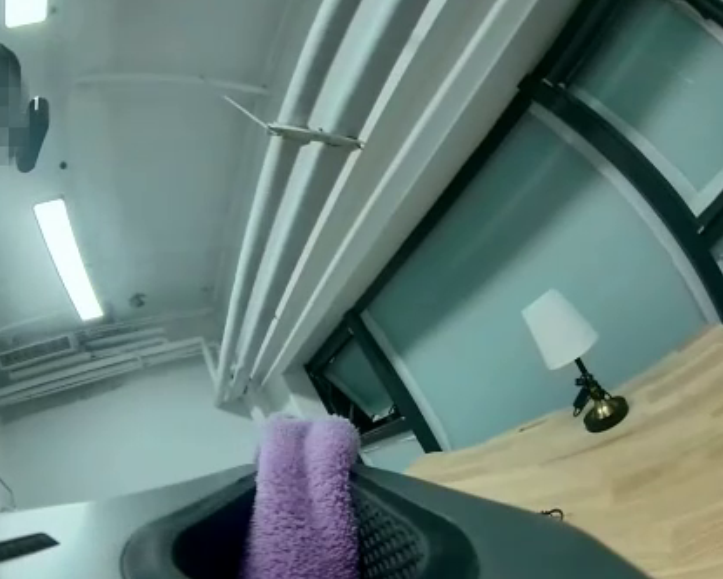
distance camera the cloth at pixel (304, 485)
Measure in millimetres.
Approximately 70 mm.
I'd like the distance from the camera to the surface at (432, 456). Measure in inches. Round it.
Approximately 46 in.
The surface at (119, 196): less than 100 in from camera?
Yep.
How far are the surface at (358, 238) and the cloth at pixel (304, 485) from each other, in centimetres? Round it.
Approximately 137 cm.
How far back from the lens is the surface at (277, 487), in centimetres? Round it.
Approximately 7 cm.
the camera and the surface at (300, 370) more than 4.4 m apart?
Nope.
